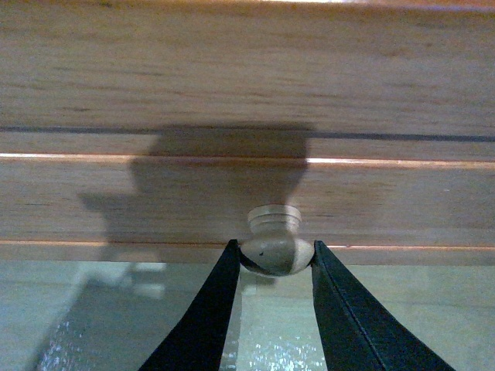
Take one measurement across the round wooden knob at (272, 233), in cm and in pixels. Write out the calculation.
Actual span ≈ 2.2 cm
Edge pixels: (264, 205), (285, 275)
Span in pixels = √((285 − 264)² + (275 − 205)²) = 73 px
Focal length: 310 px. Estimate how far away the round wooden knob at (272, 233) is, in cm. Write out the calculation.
Distance from the camera = focal length × actual span / span in pixels = 310 × 2.2 / 73 = 9.3 cm
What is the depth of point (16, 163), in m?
0.077
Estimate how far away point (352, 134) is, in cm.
6.8
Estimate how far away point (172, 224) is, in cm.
11.1
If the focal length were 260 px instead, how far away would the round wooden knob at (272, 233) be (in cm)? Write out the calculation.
Distance from the camera = focal length × actual span / span in pixels = 260 × 2.2 / 73 = 7.8 cm
